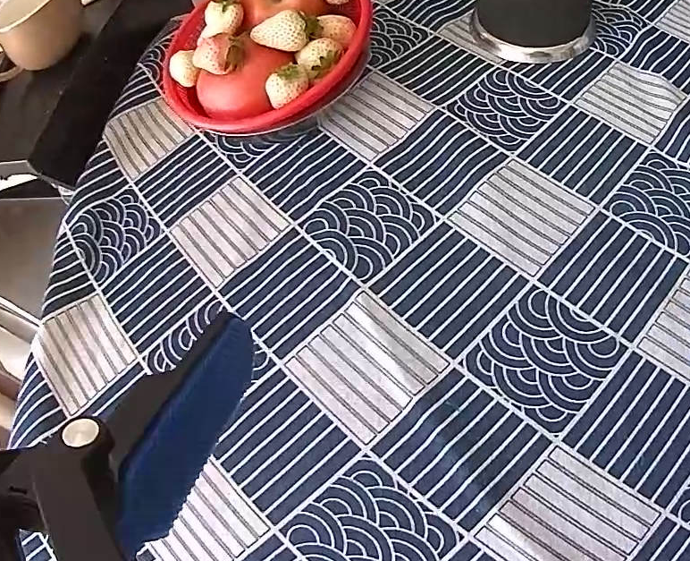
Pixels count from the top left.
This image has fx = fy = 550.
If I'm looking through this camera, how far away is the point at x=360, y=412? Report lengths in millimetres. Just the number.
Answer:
321
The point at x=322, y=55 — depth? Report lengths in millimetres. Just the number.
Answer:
367
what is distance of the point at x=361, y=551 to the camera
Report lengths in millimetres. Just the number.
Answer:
281
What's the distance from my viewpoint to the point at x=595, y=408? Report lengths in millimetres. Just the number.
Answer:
286
